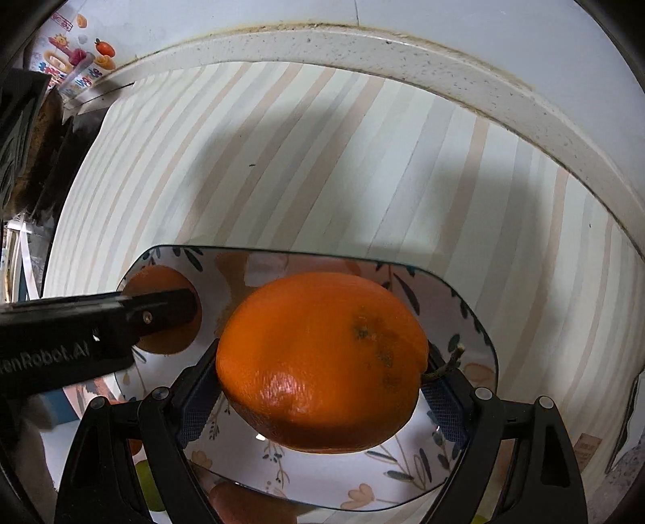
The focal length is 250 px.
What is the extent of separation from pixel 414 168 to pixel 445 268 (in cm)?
7.0

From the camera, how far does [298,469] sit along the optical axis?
130 mm

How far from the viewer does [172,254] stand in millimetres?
147

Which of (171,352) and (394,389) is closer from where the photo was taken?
(394,389)

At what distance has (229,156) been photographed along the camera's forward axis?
0.179m

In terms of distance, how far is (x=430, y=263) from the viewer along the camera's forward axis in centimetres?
14.2

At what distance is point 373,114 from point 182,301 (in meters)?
0.182

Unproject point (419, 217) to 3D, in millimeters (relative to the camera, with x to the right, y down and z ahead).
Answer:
(62, -36, 146)

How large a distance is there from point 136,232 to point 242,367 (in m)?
0.208

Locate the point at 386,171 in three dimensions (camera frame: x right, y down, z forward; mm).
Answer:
(44, -68, 153)

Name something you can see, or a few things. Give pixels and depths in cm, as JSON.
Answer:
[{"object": "tray", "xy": [452, 296], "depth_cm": 11.1}, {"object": "large orange", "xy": [322, 362], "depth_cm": 6.8}, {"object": "dark orange", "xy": [161, 277], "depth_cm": 12.7}]

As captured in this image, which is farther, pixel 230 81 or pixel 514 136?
pixel 230 81

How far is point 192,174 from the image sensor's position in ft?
0.607

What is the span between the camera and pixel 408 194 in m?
0.149

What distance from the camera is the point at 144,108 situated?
0.224 meters

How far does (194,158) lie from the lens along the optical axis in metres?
0.187

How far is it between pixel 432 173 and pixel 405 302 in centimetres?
9.2

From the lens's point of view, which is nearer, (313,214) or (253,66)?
(313,214)
